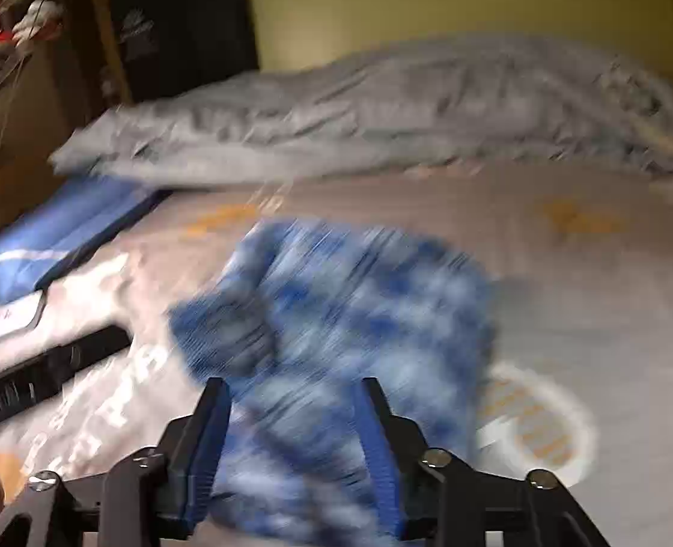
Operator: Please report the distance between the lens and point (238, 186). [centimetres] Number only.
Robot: 78.6
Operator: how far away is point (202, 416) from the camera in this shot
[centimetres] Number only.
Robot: 9.2
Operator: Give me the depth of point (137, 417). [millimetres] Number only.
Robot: 257
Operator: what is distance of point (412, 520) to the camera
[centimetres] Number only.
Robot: 6.3
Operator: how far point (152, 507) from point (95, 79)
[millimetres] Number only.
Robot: 1465
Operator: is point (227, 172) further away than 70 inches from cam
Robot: no
